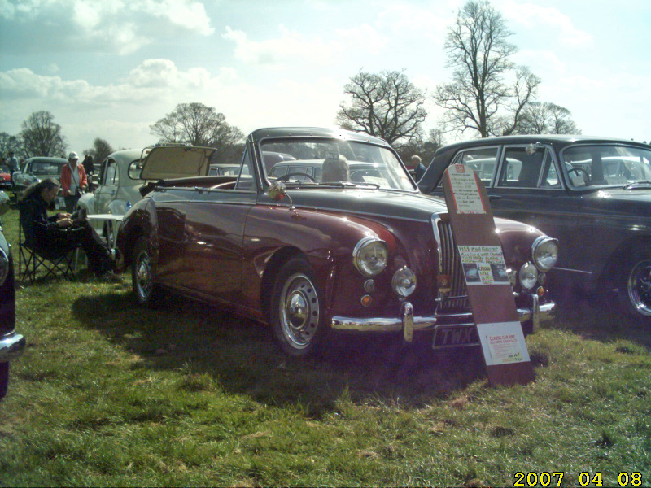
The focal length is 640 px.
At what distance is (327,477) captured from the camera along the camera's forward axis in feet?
9.03

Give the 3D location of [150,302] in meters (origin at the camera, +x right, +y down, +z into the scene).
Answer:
(-1.80, 0.60, 6.61)

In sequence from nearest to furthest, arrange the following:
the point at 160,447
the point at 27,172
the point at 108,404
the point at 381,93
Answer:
the point at 160,447 < the point at 108,404 < the point at 27,172 < the point at 381,93

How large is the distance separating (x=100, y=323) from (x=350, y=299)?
2921 millimetres

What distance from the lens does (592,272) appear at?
20.4 ft

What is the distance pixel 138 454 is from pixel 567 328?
4.18 m

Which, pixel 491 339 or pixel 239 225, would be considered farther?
pixel 239 225

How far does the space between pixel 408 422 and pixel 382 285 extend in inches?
37.6

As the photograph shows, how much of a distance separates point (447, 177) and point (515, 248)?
2.57ft

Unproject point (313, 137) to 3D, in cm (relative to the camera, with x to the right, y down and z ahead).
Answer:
(-10, -94, 571)

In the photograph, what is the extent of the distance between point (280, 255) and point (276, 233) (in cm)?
17

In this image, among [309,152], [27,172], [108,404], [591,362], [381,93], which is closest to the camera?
[108,404]

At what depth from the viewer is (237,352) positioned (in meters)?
4.85

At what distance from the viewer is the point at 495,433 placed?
130 inches

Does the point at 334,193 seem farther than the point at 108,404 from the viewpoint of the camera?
Yes

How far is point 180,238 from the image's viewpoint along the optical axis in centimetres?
594

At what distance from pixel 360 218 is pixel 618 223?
292 centimetres

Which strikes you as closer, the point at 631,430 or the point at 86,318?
the point at 631,430

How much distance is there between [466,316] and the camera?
4316 mm

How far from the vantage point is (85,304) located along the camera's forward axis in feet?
22.0

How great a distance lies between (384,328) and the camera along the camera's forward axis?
156 inches

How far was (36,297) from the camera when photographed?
277 inches

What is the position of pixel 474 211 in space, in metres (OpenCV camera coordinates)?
(1.04, -0.23, 4.51)
